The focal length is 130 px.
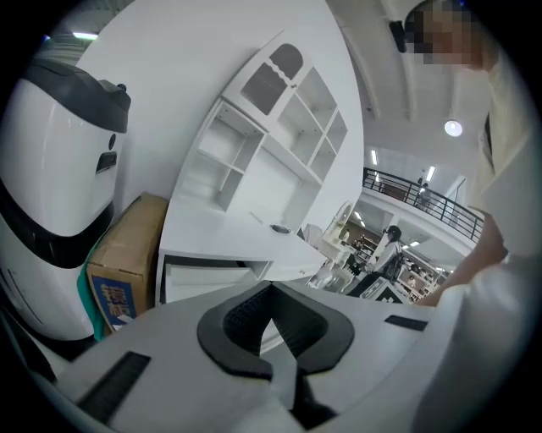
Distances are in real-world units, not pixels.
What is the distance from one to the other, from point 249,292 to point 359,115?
2.459m

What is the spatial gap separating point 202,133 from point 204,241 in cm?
46.4

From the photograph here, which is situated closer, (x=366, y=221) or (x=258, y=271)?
(x=258, y=271)

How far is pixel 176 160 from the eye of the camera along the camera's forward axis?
606 mm

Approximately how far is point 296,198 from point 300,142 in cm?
53.4

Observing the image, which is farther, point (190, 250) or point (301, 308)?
point (190, 250)

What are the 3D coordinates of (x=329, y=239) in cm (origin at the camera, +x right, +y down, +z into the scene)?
(100.6, 38.9, 206.3)

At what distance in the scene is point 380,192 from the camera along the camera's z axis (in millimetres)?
3487

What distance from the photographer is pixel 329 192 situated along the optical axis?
1678mm

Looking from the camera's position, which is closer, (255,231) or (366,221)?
(255,231)

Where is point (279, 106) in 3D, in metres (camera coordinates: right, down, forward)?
(0.046, -0.608, 0.564)

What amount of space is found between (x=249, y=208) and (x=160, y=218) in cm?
68.0

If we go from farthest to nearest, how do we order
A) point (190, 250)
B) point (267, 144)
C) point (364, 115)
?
point (364, 115) → point (267, 144) → point (190, 250)

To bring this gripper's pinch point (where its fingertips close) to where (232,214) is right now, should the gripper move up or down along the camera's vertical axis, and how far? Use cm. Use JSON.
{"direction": "up", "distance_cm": 7.1}

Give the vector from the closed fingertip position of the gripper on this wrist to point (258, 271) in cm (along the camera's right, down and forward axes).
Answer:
(-6.5, 18.9, 43.5)

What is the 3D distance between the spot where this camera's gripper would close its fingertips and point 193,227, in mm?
398

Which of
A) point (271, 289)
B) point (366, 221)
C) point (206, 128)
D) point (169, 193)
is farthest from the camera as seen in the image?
point (366, 221)

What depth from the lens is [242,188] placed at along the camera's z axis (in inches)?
37.33

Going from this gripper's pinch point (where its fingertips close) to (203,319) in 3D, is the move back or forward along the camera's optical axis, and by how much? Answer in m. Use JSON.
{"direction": "back", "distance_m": 0.064}

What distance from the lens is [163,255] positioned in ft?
0.853

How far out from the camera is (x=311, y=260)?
73.9 centimetres

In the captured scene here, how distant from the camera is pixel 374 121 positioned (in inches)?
135.90

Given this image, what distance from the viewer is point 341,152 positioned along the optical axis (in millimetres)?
1457

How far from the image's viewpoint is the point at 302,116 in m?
0.764

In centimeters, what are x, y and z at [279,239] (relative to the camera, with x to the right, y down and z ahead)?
(4.7, 13.9, 77.2)

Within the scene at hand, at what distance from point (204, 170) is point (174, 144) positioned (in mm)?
243

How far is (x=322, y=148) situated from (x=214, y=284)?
1297 mm
